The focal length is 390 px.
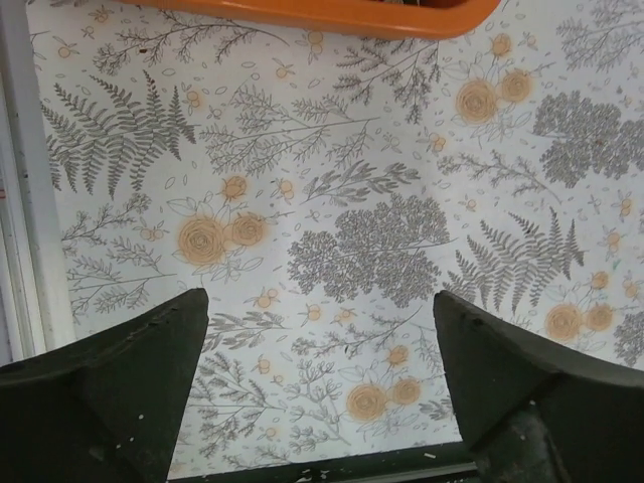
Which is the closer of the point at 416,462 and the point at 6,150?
the point at 6,150

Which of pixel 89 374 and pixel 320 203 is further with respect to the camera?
pixel 320 203

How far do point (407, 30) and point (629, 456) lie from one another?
24.7cm

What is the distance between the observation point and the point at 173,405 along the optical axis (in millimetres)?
116

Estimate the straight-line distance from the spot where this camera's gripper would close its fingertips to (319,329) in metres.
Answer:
0.228

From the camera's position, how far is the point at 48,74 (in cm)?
31.8

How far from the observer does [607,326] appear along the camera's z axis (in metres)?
0.402

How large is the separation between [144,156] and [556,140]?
0.379 m

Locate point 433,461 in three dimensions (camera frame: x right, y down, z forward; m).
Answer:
(0.114, 0.225, 0.405)

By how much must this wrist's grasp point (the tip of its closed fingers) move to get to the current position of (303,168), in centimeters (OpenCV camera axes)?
(-1.6, -8.7, 20.0)

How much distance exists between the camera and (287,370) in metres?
0.370

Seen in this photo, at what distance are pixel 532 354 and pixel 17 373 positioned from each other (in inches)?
3.97

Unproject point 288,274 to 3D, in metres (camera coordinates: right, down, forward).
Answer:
(-0.032, 0.026, 0.359)

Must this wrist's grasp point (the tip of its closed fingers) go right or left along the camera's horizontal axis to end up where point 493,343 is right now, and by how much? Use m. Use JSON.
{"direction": "right", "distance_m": 0.043}

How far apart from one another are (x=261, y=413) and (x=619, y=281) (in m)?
0.384

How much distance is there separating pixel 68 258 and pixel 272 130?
0.209 meters

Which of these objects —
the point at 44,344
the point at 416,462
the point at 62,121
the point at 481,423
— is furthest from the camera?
the point at 416,462

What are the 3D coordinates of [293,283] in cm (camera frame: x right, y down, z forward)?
(-2.8, 3.5, 36.1)

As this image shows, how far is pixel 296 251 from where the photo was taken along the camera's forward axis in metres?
0.357

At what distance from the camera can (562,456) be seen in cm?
6.9

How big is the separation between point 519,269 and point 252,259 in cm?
25.9

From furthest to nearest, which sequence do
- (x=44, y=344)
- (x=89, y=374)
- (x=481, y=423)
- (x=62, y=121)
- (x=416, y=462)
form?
1. (x=416, y=462)
2. (x=44, y=344)
3. (x=62, y=121)
4. (x=481, y=423)
5. (x=89, y=374)

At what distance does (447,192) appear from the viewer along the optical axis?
0.366 meters

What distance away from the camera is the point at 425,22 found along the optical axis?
241 millimetres

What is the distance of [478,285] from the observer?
1.250 feet

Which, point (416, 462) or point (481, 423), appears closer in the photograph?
point (481, 423)

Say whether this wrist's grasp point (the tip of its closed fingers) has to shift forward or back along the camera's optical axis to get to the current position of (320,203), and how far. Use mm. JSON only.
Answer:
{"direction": "forward", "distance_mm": 205}
